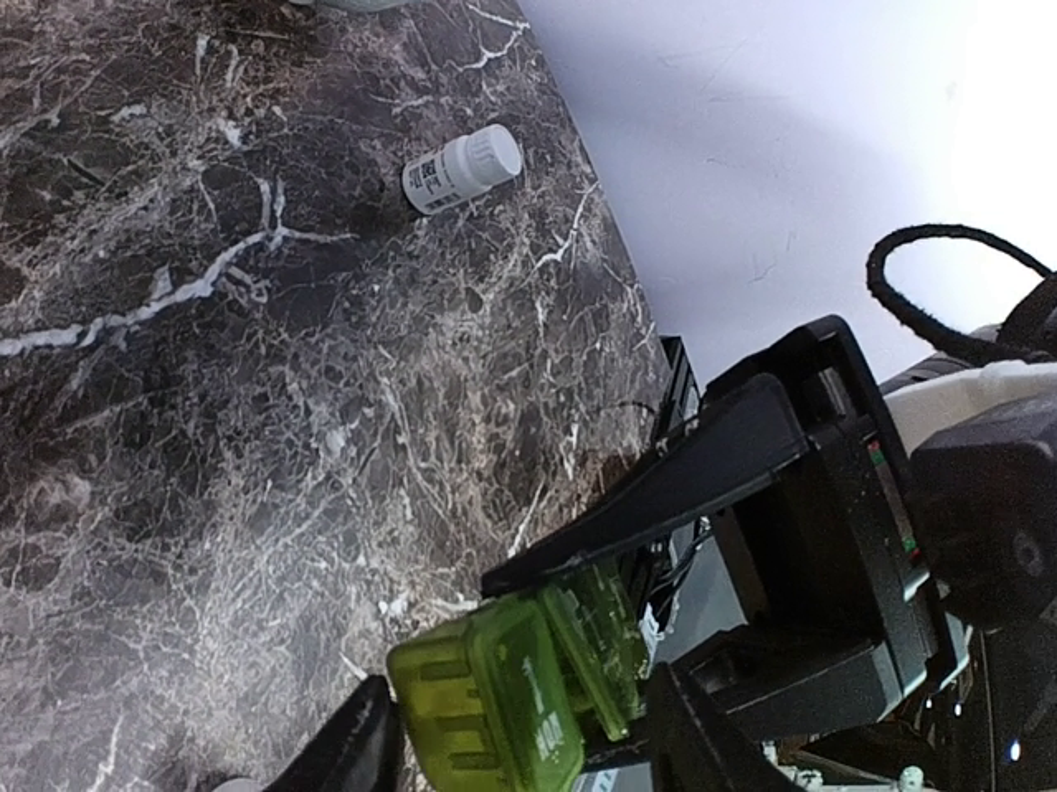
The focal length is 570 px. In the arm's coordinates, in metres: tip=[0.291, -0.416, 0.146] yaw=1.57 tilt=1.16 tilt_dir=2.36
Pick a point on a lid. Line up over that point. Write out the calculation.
Lid: pixel (492, 155)
Spot straight below the gripper: (521, 697)
Gap right in the image ≈ 0.089 m, after correcting for the viewing angle (in raw pixels, the point is left of the landing spot)
Gap up in the image ≈ 0.212 m
Image right, in the arm's axes = (cos(yaw), sin(yaw)) = (cos(1.57), sin(1.57)) = (0.001, 1.000)
Image up, in the arm's axes = (-sin(yaw), cos(yaw)) = (-1.000, 0.001)
Move = gap right × image right + gap up × image up = 0.089 × (0.001, 1.000) + 0.212 × (-1.000, 0.001) = (-0.212, 0.089) m
New position = tip + move = (0.291, -0.416) + (-0.212, 0.089) = (0.079, -0.327) m
Distance to move = √((-0.212)² + 0.089²) = 0.230 m
Lined up before the move (within 0.02 m)? 0.230 ≥ 0.02, so no
